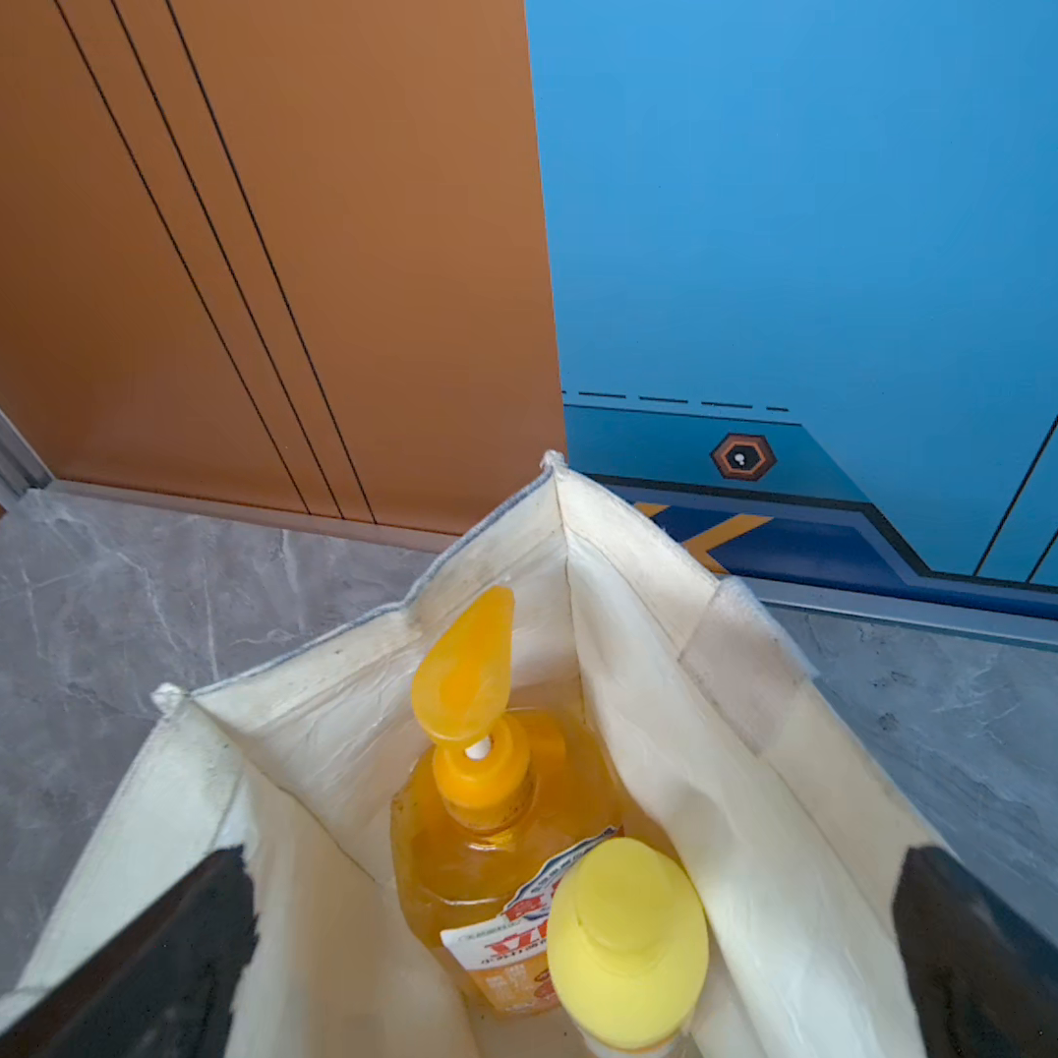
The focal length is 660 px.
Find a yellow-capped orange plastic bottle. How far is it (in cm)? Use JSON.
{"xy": [506, 801], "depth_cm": 23.0}
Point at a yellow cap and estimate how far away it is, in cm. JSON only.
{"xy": [624, 916], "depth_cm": 18.3}
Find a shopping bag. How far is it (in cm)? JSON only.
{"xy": [276, 756], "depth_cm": 23.1}
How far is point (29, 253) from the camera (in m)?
0.52
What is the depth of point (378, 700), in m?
0.25
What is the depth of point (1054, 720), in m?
0.46
